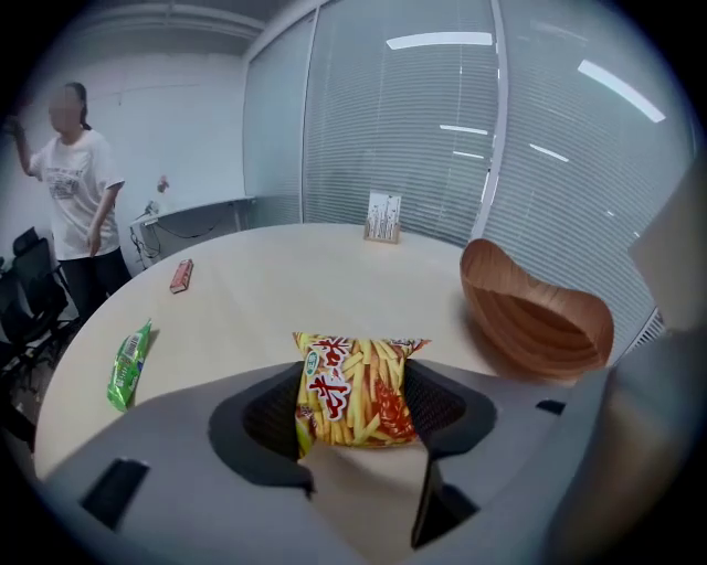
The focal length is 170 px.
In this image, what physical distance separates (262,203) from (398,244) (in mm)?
1522

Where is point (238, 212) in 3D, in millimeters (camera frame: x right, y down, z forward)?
(-1297, -786, 1574)

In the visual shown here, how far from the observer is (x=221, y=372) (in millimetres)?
112

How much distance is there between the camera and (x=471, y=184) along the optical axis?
530 mm

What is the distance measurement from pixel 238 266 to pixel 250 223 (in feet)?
6.063

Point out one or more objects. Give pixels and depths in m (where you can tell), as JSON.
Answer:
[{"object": "packet", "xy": [355, 387], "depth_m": 0.071}, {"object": "bowl", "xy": [536, 316]}]

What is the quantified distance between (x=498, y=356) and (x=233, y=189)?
2.251m

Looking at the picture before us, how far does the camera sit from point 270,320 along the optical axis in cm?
17.4

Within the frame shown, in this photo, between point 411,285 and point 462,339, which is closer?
point 462,339

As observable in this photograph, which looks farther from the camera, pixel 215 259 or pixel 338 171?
pixel 338 171

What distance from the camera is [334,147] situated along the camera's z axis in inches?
31.43

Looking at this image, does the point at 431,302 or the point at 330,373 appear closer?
the point at 330,373

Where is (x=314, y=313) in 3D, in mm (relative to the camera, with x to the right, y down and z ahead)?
(-47, 38, 193)

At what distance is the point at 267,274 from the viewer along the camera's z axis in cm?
25.9

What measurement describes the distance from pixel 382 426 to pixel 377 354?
0.118 feet

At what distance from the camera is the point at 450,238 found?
0.669 m

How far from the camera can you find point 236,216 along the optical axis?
1.587 m

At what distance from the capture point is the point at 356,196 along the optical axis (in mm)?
857
